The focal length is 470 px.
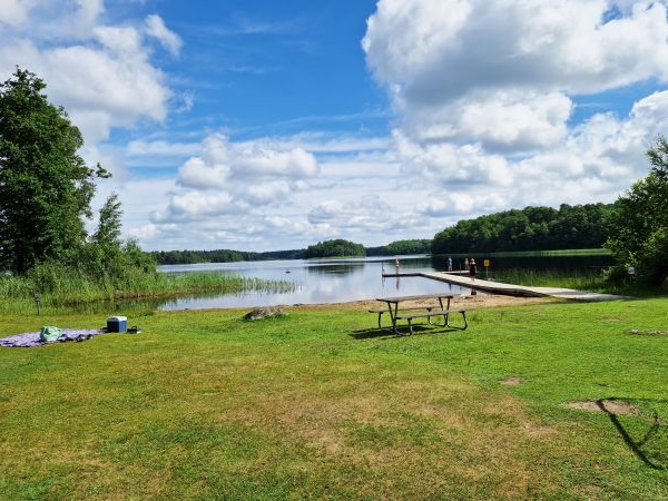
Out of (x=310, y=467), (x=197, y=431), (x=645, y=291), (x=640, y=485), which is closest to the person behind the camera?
(x=640, y=485)

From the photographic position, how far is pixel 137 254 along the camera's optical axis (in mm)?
37726

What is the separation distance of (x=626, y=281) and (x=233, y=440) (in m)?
22.2

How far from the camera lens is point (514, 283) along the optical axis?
29419mm

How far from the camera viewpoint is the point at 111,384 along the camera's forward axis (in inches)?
301

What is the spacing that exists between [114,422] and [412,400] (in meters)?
3.70

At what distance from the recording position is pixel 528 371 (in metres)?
7.04

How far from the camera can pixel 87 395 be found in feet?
23.2

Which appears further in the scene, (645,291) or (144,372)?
(645,291)

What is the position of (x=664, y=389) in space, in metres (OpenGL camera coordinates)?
(4.09, -1.72, -5.83)

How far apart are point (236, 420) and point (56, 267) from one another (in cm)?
2979

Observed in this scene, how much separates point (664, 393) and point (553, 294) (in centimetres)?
1452

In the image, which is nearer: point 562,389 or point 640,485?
point 640,485

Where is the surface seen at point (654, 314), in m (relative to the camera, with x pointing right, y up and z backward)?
(7.91, -1.58, -11.62)

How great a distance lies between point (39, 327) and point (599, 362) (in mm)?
15530

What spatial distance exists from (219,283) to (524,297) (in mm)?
27974

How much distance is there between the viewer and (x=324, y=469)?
14.1 feet

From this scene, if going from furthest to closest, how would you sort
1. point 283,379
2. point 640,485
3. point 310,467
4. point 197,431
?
1. point 283,379
2. point 197,431
3. point 310,467
4. point 640,485

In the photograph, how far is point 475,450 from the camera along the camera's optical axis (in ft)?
14.8

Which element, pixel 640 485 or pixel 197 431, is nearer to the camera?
pixel 640 485

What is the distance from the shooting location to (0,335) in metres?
13.3

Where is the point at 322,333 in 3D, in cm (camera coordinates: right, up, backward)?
(-29, -205, -1172)

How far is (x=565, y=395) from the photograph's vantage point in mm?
5788
